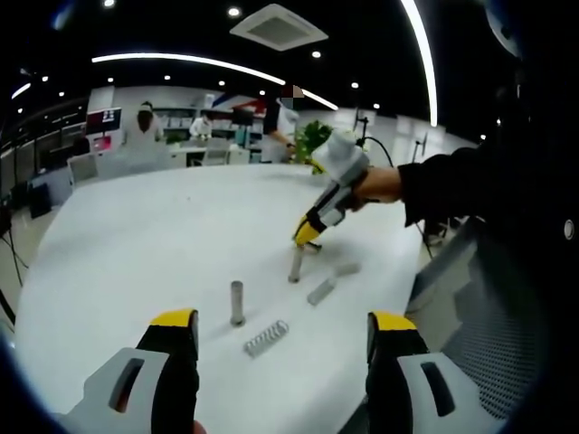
Work out how far the spot at pixel column 162, row 118 is from the camera's viewpoint. In m, please. Digits only. 3.07
Work out how far the spot at pixel column 204, row 267 is from the camera's viewpoint. In m, please. Digits only. 0.27
Work out how far the spot at pixel column 315, row 333 is from the camera's viewpoint. In m, please. Digits only. 0.19
Work out how far the spot at pixel column 396, row 193 is from the camera's viewpoint. In m, please. Digits only. 0.26
Work out how far the spot at pixel column 350, row 120 is from the camera's viewpoint. In m, please. Digits only. 4.14
